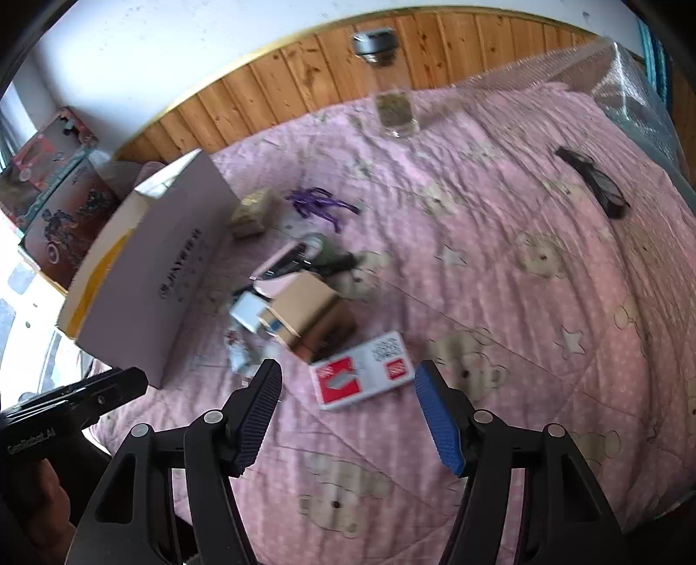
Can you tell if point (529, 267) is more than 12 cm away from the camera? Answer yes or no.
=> yes
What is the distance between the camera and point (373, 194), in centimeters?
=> roughly 29.9 cm
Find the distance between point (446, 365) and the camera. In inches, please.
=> roughly 6.9 in
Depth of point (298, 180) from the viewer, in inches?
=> roughly 14.7 in
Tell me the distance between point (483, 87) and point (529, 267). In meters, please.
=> roughly 0.548 m
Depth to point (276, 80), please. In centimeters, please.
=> roughly 48.5 cm
